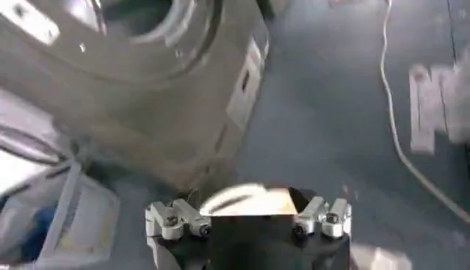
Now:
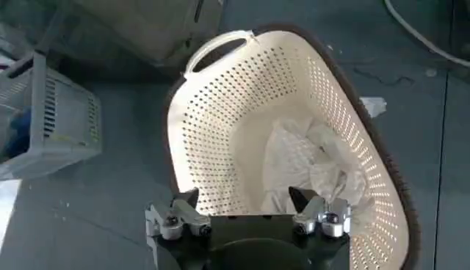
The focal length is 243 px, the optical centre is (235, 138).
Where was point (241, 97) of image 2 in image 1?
hidden
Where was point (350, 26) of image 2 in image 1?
[365, 170]
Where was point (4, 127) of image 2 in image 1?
[27, 218]
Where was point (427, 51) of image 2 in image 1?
[450, 210]
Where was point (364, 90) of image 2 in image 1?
[384, 242]
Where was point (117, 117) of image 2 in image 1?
[132, 220]
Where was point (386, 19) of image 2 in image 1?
[401, 168]
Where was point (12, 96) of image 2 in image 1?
[43, 192]
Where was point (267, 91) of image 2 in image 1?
hidden
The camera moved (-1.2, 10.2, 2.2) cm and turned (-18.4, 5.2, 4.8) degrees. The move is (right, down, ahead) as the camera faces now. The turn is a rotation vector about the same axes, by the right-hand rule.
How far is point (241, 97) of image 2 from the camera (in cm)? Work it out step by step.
Match in image 1: hidden, so can't triangulate
Estimated depth ≈ 45.9 cm
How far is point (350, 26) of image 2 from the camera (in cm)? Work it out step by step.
Match in image 1: (365, 170)
Lens distortion: small
Corrected for the turn = (365, 170) rotated by (18.4, -5.2, -4.8) degrees = (339, 82)
Shift in y = 82 − 26 = 56 px
Pixels from centre = 82 − 138 = -56 px
Depth = (focal length × move down − pixels from centre × move ahead) / shift = (243 × 10.2 − (-56) × 2.2) / 56 = (2478.6 − (-123.2)) / 56 = 2601.8 / 56 = 46.5 cm
